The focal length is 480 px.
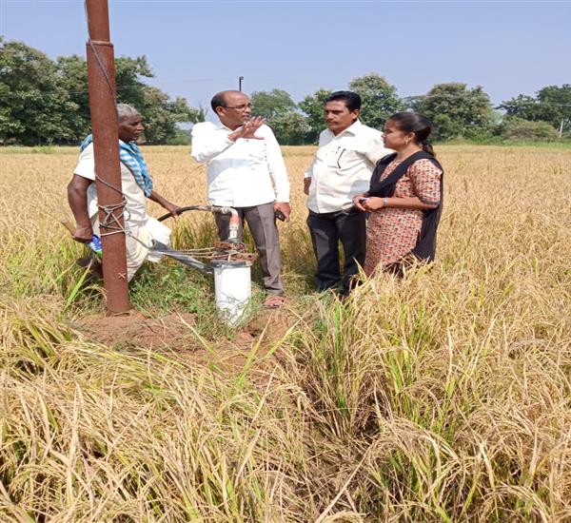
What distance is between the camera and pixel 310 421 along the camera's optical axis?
2.14m

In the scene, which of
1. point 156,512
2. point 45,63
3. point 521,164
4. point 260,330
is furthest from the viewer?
point 45,63

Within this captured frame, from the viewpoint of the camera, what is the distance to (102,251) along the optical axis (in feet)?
9.48

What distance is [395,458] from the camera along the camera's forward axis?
1.67 metres

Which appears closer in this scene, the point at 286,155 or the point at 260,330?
the point at 260,330

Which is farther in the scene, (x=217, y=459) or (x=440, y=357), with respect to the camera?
(x=440, y=357)

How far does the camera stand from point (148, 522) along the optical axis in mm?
1363

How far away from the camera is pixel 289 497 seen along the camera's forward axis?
1689mm

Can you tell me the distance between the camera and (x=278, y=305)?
11.5 ft

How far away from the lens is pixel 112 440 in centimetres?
161

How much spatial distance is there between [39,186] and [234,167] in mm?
5588

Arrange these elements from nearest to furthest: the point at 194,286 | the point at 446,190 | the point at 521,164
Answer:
the point at 194,286 < the point at 446,190 < the point at 521,164

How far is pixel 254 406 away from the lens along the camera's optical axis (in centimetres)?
192

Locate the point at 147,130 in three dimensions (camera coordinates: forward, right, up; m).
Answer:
(47.66, -13.79, 13.13)

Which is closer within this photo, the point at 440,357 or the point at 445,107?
the point at 440,357

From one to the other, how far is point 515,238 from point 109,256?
129 inches

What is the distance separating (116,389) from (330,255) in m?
2.17

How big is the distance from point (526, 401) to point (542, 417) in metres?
0.13

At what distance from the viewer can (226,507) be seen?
1.40 m

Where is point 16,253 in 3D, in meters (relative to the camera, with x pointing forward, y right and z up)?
(3.57, -2.02, 0.06)

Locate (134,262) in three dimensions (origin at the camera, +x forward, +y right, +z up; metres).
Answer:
(3.25, -1.03, -0.01)

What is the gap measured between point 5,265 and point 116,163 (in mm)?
1246

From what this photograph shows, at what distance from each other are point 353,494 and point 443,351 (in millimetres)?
709
